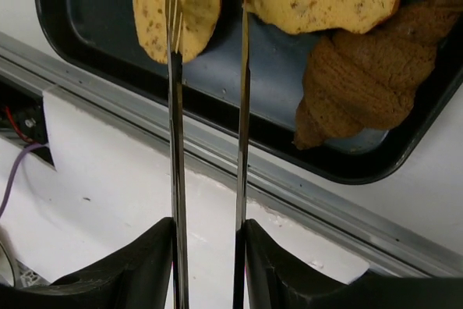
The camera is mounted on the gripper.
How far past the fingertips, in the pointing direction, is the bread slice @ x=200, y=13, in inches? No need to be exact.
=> 5in.
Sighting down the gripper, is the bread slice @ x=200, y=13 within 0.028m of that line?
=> Nope.
